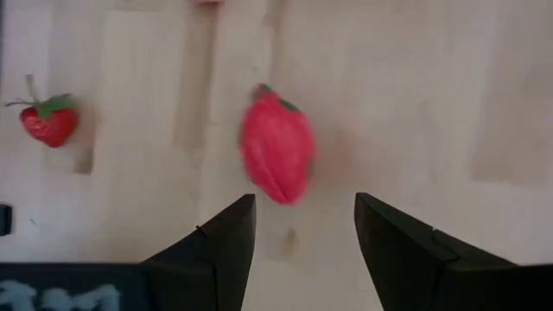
- Check whether the distance from the camera to pixel column 429, row 185 exceeds 0.4 m.
- no
- Is pixel column 444, row 147 set back farther from the camera than pixel column 226, row 274?
- yes
- How far away does pixel column 15, row 206 sit from the point where this was shot? No need to be exact.
- roughly 0.24 m
